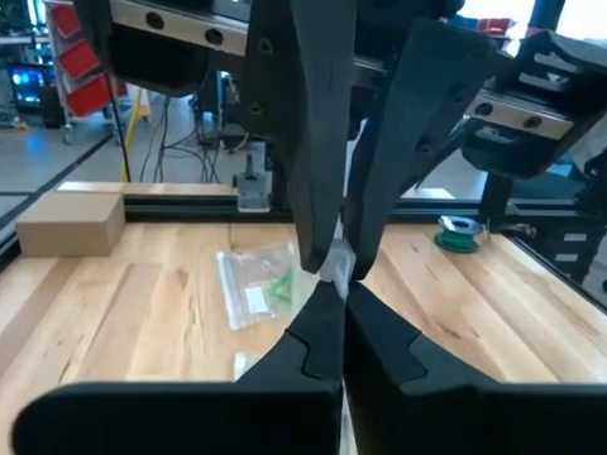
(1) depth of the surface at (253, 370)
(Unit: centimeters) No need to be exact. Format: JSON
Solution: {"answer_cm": 6}
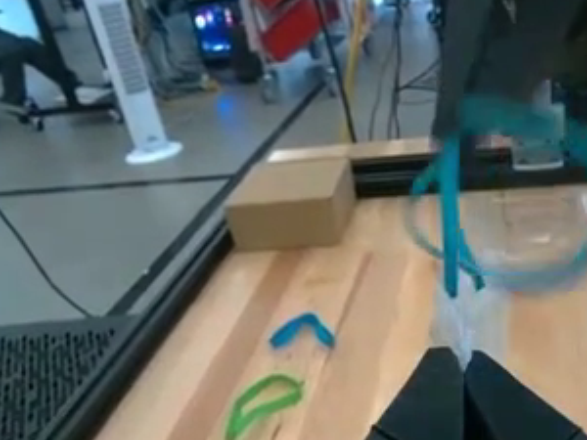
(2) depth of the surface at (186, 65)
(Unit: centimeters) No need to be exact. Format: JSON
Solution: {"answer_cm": 431}
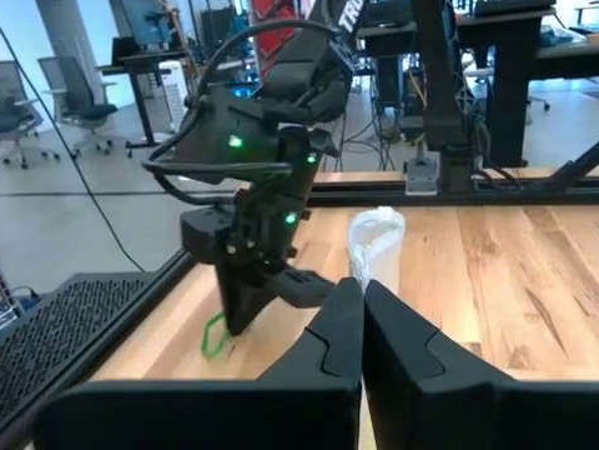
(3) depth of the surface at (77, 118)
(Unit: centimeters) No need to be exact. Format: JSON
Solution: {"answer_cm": 449}
